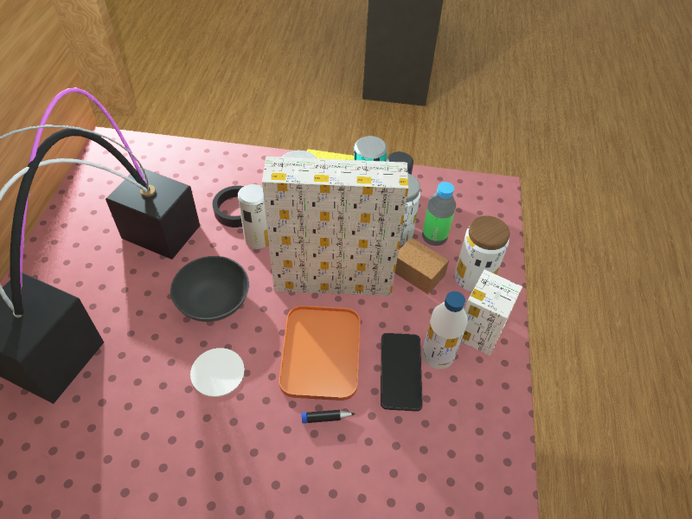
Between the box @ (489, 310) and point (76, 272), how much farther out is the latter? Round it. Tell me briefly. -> Depth-wise, point (76, 272) exceeds the box @ (489, 310) by 17 centimeters.
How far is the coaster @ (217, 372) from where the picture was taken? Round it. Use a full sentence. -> The distance between the lens and the coaster @ (217, 372) is 101 centimeters.
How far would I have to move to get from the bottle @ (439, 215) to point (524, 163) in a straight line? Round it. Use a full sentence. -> The 3D distance between the bottle @ (439, 215) and point (524, 163) comes to 156 centimeters.
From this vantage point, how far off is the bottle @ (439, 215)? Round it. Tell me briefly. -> The scene depth at the bottle @ (439, 215) is 113 centimeters.
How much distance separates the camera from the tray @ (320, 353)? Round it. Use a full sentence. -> The z-distance from the camera to the tray @ (320, 353) is 104 centimeters.
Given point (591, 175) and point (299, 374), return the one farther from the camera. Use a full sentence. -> From the camera's viewpoint, the farther of point (591, 175) and point (299, 374) is point (591, 175).
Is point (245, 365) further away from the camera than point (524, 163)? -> no
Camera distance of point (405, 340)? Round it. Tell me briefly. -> Point (405, 340) appears at a camera distance of 106 centimeters.
